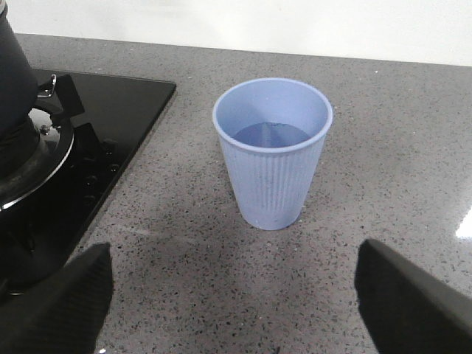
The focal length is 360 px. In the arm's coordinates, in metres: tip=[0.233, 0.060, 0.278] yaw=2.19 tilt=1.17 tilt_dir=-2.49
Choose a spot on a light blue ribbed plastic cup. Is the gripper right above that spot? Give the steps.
Light blue ribbed plastic cup: pixel (273, 122)
Where the gripper would land: below the picture
Offset right in the picture ≈ 0.023 m
Offset up in the picture ≈ 0.169 m
Picture right, in the arm's axes = (cos(yaw), sin(yaw)) = (cos(2.19), sin(2.19)) = (-0.580, 0.814)
Picture up, in the arm's axes = (-sin(yaw), cos(yaw)) = (-0.814, -0.580)
Move = offset right * picture right + offset up * picture up = 0.023 * (-0.580, 0.814) + 0.169 * (-0.814, -0.580) = (-0.151, -0.079) m
New position = tip + move = (0.233, 0.060) + (-0.151, -0.079) = (0.082, -0.019) m
Length of the move = sqrt((-0.151)^2 + (-0.079)^2) = 0.170 m
Lined up (within 0.02 m)? 0.170 >= 0.02, so no
